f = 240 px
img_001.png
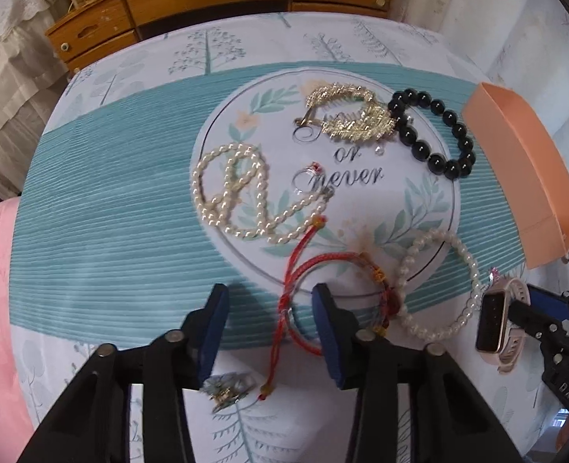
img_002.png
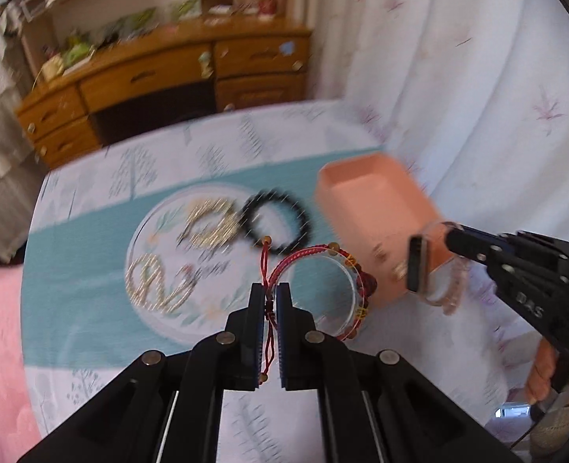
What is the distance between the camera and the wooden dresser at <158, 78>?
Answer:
roughly 62.1 cm
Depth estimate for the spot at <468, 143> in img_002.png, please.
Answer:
roughly 32.4 cm
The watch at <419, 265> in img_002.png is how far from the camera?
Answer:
roughly 15.8 cm
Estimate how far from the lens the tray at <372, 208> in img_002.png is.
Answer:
roughly 32.2 cm
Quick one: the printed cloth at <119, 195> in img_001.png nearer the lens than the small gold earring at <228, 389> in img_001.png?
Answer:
no
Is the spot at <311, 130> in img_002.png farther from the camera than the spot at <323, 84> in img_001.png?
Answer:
yes
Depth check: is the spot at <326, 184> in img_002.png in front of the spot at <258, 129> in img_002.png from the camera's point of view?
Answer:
yes
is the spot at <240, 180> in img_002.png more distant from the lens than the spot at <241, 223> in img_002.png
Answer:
yes
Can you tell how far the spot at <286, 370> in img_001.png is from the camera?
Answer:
roughly 11.7 cm
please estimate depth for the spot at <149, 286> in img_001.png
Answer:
roughly 12.9 cm
